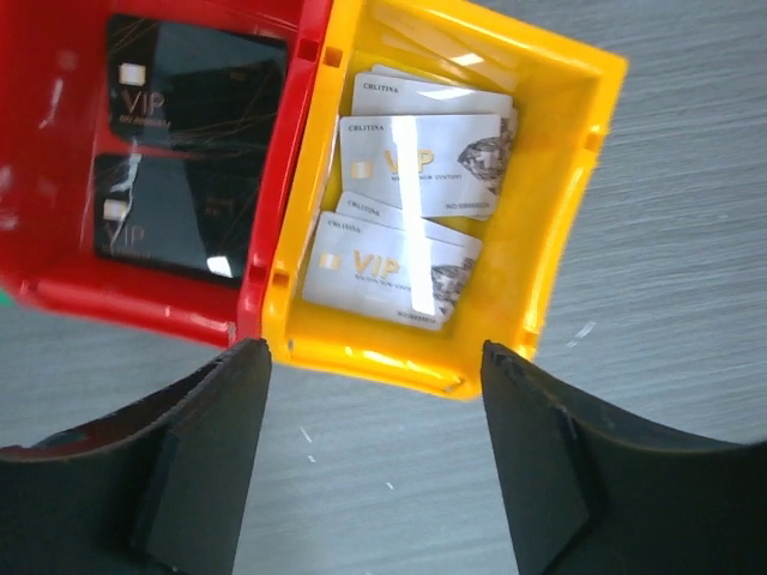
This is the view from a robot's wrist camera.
**Find x, y, z, in centimetres, such that the pale credit card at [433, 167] is at the fingertip point plus (x, y, z) along the camera axes x forward, y left, z up.**
(10.5, -3.0, 8.5)

